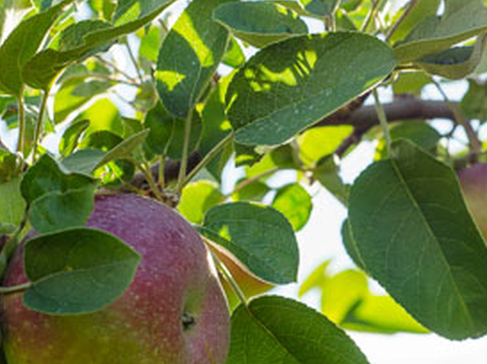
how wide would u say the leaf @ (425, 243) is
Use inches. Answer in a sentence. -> Measured across, the leaf @ (425, 243) comes to 1.6 in.
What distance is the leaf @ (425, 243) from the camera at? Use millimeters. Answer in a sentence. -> The leaf @ (425, 243) lies at roughly 590 mm from the camera.
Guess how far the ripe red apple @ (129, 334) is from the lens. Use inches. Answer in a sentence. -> The camera is separated from the ripe red apple @ (129, 334) by 20.1 in.
